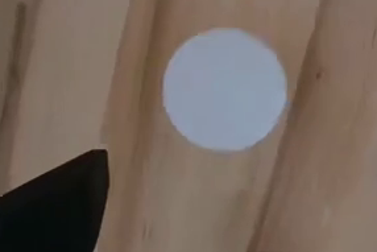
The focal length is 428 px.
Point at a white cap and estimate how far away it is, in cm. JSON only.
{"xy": [224, 89], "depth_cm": 15.4}
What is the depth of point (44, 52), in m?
0.22
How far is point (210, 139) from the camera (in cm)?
15.8
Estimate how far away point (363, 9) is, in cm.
21.5
